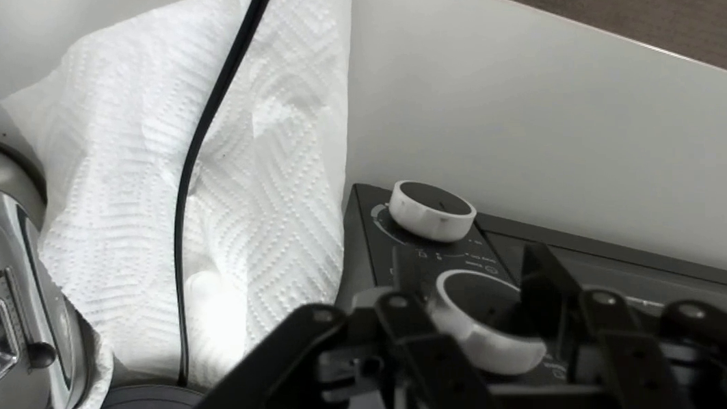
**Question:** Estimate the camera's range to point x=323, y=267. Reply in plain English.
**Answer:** Relative to the camera, point x=323, y=267 sits at a depth of 23.7 cm.

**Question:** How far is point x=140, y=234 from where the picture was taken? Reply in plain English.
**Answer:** From where the picture was taken, point x=140, y=234 is about 29.1 cm away.

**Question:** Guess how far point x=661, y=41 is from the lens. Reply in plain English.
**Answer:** Along the camera's viewing axis, point x=661, y=41 is 108.5 cm out.

